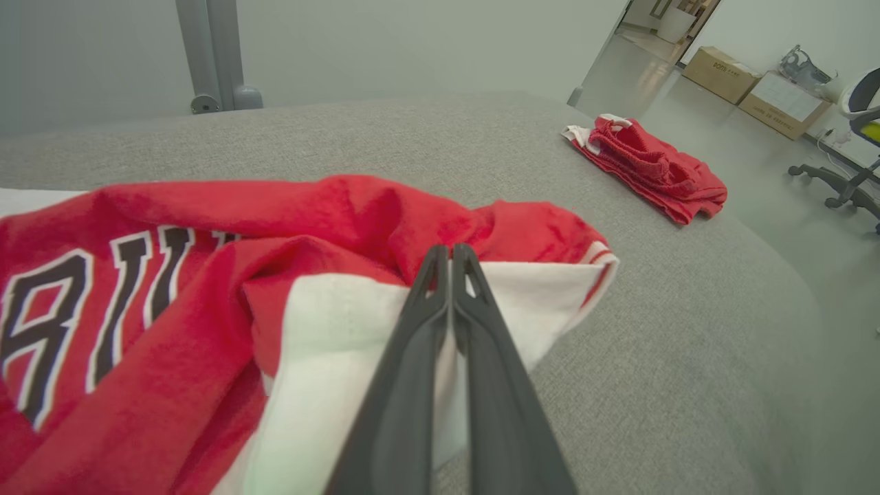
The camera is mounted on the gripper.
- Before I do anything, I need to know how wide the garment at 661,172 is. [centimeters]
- about 6.0 centimeters
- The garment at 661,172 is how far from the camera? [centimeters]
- about 33.2 centimeters
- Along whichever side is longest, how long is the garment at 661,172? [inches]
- about 6.4 inches
